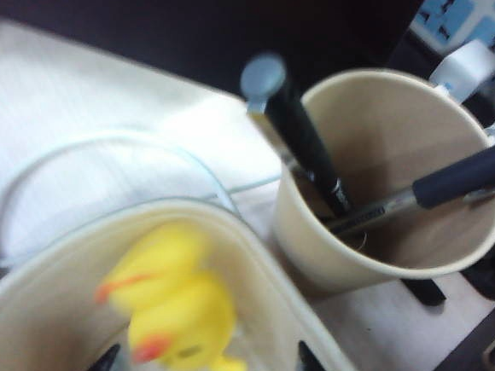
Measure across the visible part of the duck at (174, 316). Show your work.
Physical size ≈ 4.3 cm
Opposite edges: (128, 336), (231, 293)
Size in the image = sqrt((231 - 128)^2 + (336 - 293)^2) = 112 px
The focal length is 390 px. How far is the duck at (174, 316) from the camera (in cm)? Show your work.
Distance = focal length * physical size / size in the image = 390 * 4.3 / 112 = 15.0 cm
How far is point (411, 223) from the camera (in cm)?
16.0
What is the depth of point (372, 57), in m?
0.14
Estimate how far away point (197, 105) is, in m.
0.24
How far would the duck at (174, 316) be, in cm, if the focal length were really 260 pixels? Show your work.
Distance = focal length * physical size / size in the image = 260 * 4.3 / 112 = 10.0 cm
